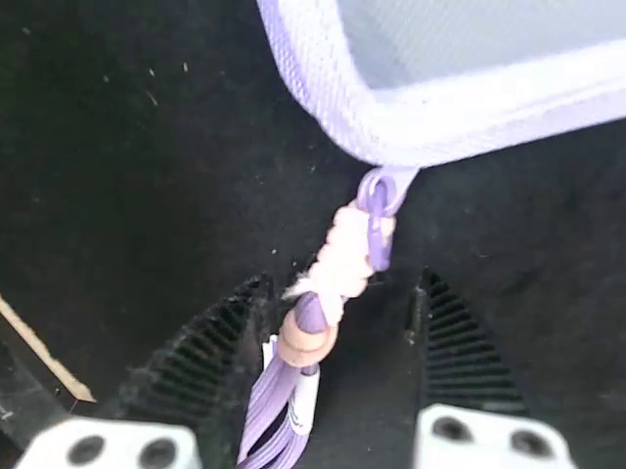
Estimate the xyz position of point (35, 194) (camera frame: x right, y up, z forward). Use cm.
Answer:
(-8.8, 1.1, 14.4)

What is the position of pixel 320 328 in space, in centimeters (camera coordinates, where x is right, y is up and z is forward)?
(0.4, -3.1, 13.7)

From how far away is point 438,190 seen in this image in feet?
0.439

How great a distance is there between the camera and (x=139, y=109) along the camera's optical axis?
0.422ft

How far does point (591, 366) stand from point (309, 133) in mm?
133

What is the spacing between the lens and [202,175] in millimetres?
137

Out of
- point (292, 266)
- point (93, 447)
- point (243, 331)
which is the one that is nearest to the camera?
point (93, 447)

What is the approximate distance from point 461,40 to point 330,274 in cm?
7.3

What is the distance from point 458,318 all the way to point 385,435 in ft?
0.327

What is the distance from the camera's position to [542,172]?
5.09 inches

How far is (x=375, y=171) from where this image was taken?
5.02 inches

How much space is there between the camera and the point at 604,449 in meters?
0.182

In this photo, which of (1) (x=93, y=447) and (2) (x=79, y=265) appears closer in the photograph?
(1) (x=93, y=447)

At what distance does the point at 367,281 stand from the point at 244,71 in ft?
0.254

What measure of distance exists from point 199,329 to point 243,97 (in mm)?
64

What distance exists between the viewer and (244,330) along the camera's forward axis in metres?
0.107

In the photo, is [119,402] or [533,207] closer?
[119,402]

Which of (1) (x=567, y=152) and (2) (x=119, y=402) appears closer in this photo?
(2) (x=119, y=402)

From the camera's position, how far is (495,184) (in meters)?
0.132

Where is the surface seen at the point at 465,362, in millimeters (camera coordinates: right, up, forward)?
(34, -28, 96)

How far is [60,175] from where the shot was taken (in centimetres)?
14.0

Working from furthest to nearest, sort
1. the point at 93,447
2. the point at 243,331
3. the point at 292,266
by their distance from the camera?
the point at 292,266 > the point at 243,331 > the point at 93,447
